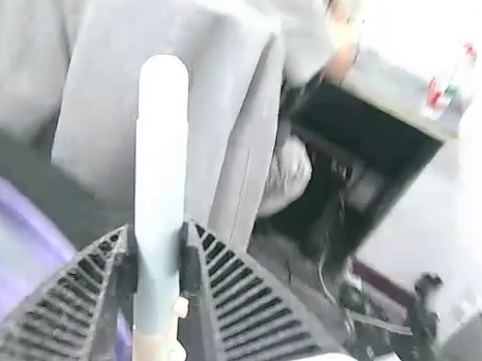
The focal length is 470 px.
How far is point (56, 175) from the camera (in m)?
0.52
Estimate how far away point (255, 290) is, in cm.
10.1
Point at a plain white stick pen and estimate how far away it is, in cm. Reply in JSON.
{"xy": [162, 127], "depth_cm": 12.0}
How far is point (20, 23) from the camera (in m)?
0.63
